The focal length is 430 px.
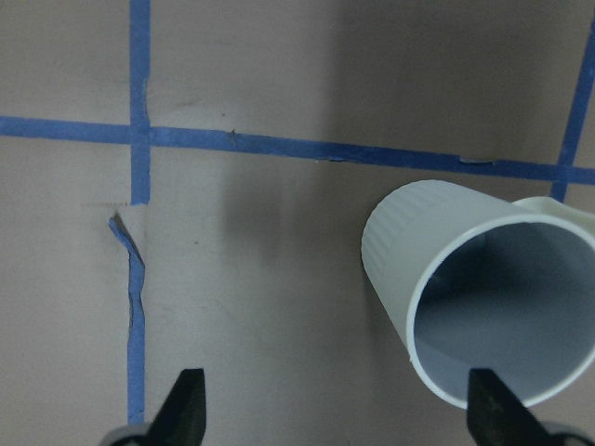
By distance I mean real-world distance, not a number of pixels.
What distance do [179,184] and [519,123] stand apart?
0.190 metres

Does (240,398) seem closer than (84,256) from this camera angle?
No

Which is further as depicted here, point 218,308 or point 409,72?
point 218,308

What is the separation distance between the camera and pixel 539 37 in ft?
0.748

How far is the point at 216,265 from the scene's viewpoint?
0.243 metres

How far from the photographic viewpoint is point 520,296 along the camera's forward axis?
0.726 feet

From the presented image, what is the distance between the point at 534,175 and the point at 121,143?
22.9 centimetres

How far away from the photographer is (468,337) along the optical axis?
8.74 inches

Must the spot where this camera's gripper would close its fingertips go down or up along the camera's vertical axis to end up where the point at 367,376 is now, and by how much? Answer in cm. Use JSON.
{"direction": "down", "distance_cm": 3.9}

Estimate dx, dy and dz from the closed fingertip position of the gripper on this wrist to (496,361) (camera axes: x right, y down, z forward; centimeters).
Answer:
(8.0, 0.7, 4.1)

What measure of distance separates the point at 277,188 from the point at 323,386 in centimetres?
13.0

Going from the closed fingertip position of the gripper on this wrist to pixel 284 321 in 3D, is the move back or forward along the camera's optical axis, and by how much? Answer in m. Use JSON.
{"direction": "forward", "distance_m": 0.096}

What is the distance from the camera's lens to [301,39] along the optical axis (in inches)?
8.55

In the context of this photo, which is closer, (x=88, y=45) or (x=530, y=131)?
(x=88, y=45)

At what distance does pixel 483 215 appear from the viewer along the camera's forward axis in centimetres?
16.0

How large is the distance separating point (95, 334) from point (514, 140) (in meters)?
0.263

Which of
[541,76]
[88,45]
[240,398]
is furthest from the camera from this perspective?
[240,398]

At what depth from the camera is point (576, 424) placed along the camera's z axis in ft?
0.986

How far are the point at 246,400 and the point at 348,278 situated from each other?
101 mm

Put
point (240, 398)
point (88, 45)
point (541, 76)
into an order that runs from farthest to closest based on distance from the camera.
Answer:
point (240, 398), point (541, 76), point (88, 45)

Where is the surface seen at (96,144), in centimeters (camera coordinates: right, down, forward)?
(-10.5, -4.0, 22.0)

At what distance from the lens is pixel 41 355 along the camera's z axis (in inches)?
9.72

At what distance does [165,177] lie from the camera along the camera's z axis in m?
0.228

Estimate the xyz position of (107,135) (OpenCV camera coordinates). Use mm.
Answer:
(-99, -45, 220)

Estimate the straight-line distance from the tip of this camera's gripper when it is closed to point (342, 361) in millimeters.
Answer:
112

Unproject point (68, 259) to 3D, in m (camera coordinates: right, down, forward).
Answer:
(-0.127, 0.020, 0.234)

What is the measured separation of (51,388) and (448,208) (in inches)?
9.64
